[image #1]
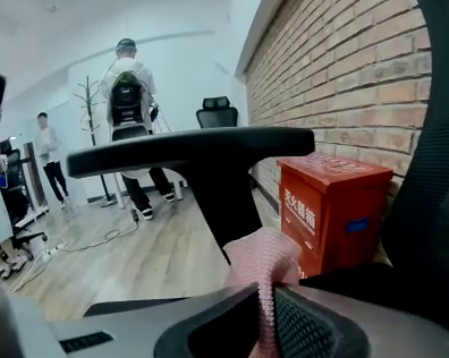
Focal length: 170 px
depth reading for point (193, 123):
89.6 inches
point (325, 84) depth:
21.2 inches
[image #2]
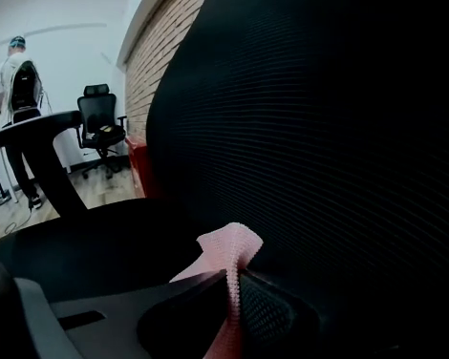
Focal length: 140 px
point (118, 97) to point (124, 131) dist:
23.3 inches
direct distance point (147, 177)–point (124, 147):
80.5 inches
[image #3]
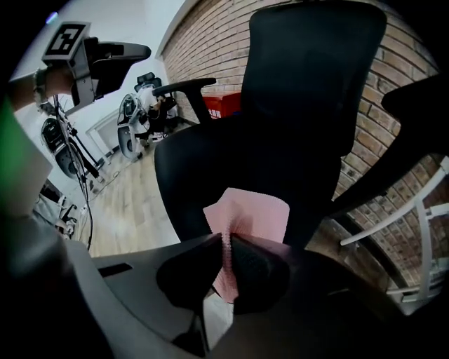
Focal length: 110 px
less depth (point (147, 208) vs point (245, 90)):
point (245, 90)
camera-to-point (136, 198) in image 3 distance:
31.1 inches
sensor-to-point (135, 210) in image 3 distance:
27.9 inches
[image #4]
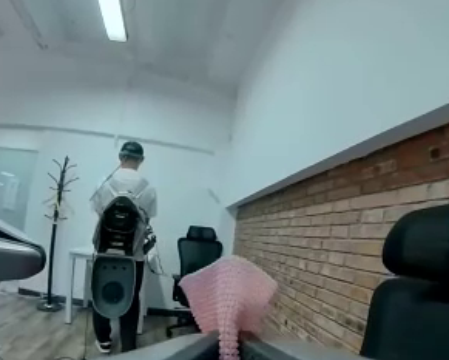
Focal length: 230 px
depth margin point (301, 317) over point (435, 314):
26.7 inches
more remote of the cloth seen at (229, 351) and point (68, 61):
point (68, 61)
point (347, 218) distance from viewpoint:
36.1 inches
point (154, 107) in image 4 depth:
117.7 inches
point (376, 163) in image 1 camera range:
13.5 inches
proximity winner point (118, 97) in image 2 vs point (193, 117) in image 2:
point (193, 117) in image 2
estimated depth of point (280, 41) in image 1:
35.3 inches
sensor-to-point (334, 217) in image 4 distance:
40.0 inches
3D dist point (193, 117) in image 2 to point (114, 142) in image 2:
74.8 inches
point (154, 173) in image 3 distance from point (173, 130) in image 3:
46.9 inches
